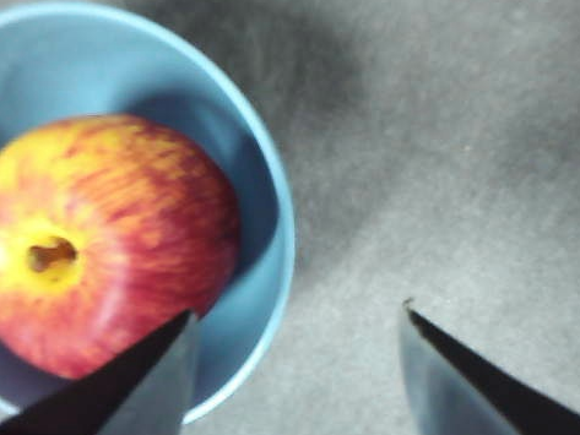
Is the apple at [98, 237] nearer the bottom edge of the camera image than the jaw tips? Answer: No.
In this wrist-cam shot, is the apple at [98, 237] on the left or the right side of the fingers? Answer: Looks like left.
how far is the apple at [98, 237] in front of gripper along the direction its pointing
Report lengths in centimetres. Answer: It's 1.1 cm.
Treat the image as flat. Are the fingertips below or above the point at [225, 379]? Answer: In the image, the fingertips are above the point at [225, 379].
